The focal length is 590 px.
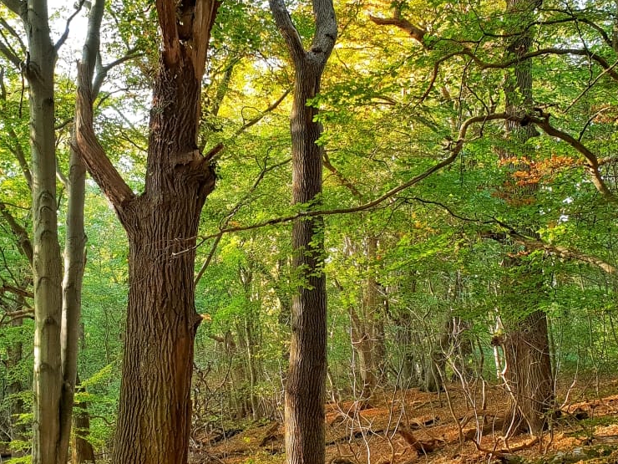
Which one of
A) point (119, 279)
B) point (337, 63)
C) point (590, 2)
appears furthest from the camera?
point (119, 279)

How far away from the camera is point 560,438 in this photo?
28.9 ft

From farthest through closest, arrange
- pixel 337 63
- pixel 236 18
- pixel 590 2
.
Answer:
1. pixel 337 63
2. pixel 590 2
3. pixel 236 18

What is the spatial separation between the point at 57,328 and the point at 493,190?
5.04 metres

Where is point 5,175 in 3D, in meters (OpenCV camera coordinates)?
(-5.74, -1.05, 10.49)

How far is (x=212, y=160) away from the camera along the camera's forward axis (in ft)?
16.5

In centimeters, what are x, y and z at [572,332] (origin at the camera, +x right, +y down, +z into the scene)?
(406, 155, 993)

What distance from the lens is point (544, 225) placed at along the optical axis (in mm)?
5115

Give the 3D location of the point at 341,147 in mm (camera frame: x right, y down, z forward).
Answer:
(459, -1292, 9059)

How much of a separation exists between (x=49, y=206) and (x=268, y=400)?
11711mm

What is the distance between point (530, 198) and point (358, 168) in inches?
179

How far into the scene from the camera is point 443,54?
516cm

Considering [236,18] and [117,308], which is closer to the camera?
[236,18]

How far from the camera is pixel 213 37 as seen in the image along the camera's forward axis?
7427 millimetres

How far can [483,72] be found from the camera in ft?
19.5

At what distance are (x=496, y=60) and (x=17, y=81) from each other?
27.1ft

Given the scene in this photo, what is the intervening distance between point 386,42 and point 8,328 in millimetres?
11066

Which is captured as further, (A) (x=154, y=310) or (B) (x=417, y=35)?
(B) (x=417, y=35)

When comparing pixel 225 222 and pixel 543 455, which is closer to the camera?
pixel 225 222

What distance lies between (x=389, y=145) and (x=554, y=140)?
3069mm

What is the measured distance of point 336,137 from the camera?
24.8 ft

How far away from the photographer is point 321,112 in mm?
5533

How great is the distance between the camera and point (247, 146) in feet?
35.0
